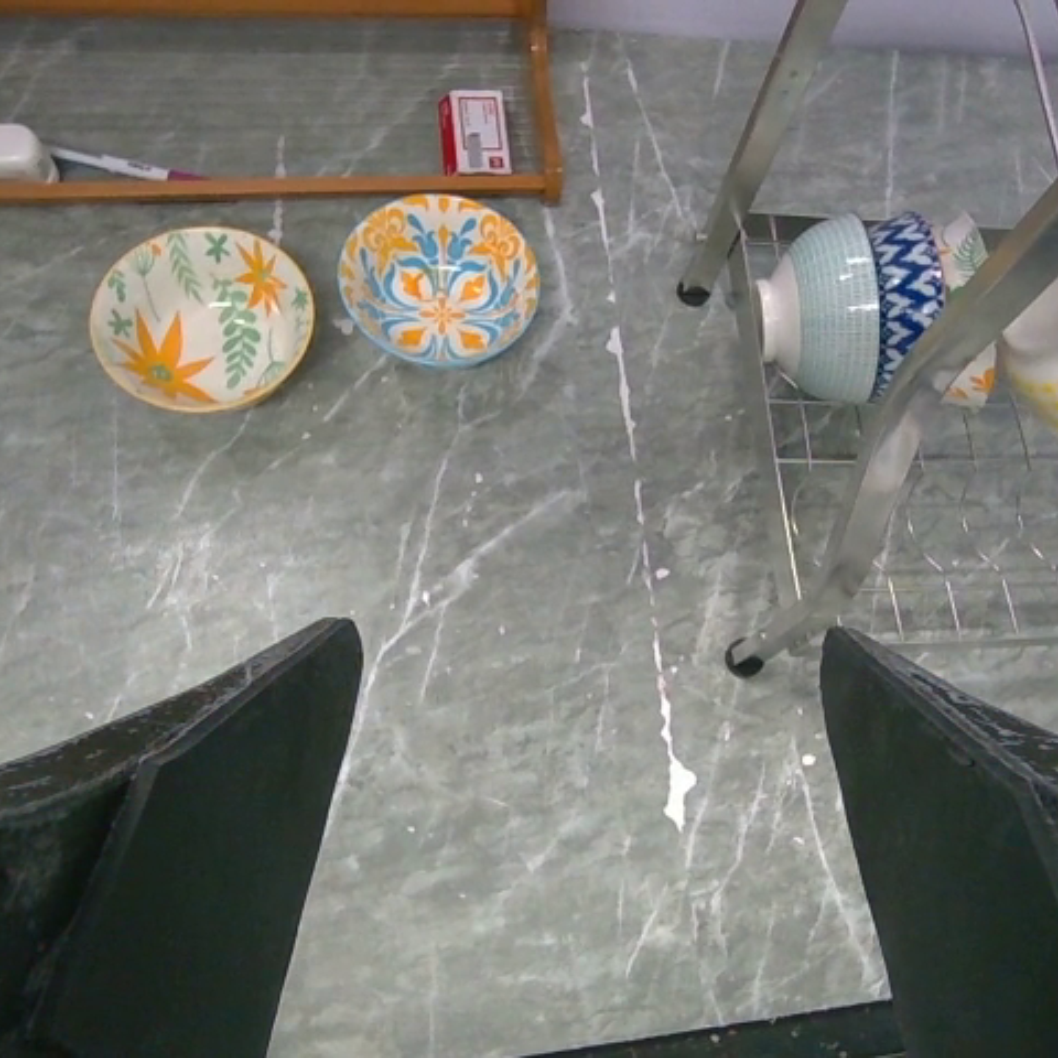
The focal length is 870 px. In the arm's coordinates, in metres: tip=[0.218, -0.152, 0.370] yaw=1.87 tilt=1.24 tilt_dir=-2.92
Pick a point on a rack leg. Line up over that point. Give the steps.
Rack leg: pixel (781, 98)
Where the gripper would land: (480, 791)
Offset right in the picture ≈ 0.130 m
Offset up in the picture ≈ 0.341 m
Picture right, in the arm's axes = (cos(yaw), sin(yaw)) = (cos(1.87), sin(1.87)) = (-0.295, 0.956)
Picture up, in the arm's axes = (-sin(yaw), cos(yaw)) = (-0.956, -0.295)
Move = offset right · picture right + offset up · picture up = 0.130 · (-0.295, 0.956) + 0.341 · (-0.956, -0.295) = (-0.364, 0.024) m
Goal = tip + move = (0.218, -0.152) + (-0.364, 0.024) = (-0.146, -0.128) m
Distance to move = √((-0.364)² + 0.024²) = 0.365 m
Lined up already (within 0.02 m)? 0.365 ≥ 0.02, so no
